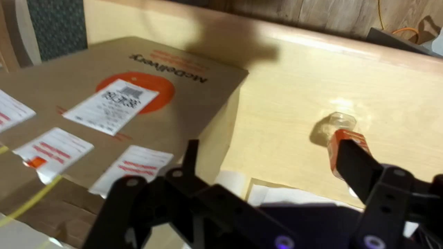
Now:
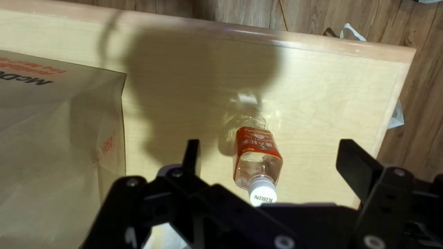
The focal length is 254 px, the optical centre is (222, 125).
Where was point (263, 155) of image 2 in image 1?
hidden
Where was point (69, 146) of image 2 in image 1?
[222, 130]
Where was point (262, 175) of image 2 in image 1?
hidden
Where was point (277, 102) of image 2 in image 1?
[370, 108]
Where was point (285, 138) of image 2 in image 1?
[370, 138]
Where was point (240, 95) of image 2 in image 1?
[338, 98]
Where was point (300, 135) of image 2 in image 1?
[385, 137]
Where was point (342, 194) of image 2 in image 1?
hidden
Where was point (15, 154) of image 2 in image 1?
[209, 137]
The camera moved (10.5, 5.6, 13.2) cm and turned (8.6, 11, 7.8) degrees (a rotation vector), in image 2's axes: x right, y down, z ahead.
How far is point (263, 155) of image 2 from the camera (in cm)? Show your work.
In image 1: hidden, so can't triangulate
Depth by eye ≈ 32.4 cm
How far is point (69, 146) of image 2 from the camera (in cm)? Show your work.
In image 1: (222, 130)
Lens distortion: small
Corrected for the turn = (222, 130) rotated by (-8.6, -11, -7.8) degrees = (176, 172)
Parallax in x = 176 − 69 = 107 px
Pixels from centre = 176 − 222 = -46 px
Depth = (focal length × move right − pixels from centre × move ahead) / parallax = (254 × 10.5 − (-46) × 13.2) / 107 = (2667 − (-607.2)) / 107 = 3274.2 / 107 = 30.6 cm
